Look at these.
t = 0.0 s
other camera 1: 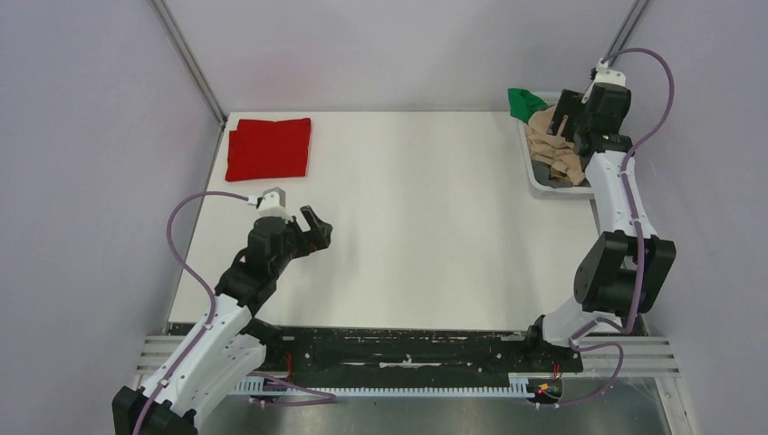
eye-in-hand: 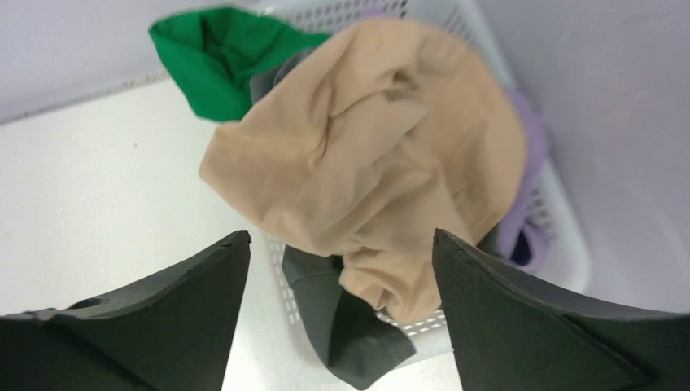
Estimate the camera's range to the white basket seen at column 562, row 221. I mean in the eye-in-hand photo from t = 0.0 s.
Roughly 30 cm.
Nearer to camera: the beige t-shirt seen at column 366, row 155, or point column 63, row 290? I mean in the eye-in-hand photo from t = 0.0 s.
The beige t-shirt seen at column 366, row 155.
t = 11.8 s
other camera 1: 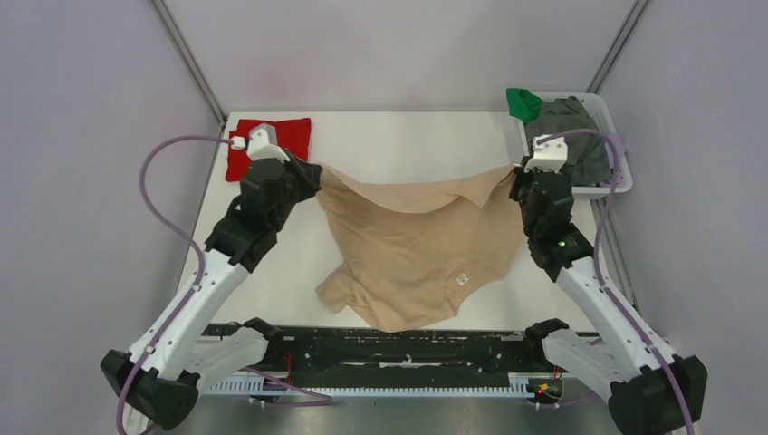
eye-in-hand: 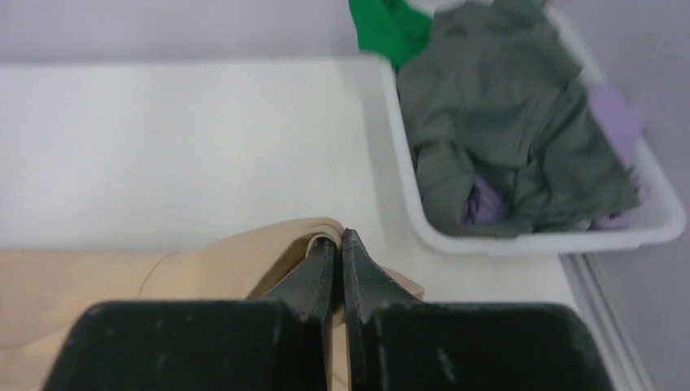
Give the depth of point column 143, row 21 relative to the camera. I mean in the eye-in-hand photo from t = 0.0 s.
About 38 cm.
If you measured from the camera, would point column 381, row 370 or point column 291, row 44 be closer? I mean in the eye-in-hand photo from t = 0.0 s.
Point column 381, row 370 is closer.
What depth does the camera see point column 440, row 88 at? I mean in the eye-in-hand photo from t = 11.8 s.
Estimated at 36 cm.
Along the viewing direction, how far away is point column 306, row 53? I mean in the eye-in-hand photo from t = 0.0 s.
Around 27 cm.
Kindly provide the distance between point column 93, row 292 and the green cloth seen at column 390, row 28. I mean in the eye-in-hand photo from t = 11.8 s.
The distance is about 40 cm.
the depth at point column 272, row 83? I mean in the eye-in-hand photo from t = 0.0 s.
Somewhere near 26 cm.
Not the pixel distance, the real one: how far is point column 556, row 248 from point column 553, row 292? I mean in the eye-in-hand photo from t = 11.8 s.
Estimated: 11 cm.
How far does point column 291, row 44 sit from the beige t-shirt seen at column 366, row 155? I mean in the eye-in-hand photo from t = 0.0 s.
Best guess: 17 cm.
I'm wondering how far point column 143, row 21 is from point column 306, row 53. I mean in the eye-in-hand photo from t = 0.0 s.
24 cm or so.
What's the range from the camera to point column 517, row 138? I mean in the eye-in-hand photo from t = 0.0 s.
It's 28 cm away.
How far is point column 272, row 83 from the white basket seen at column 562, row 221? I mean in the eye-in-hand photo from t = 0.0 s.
Around 26 cm, point to point.
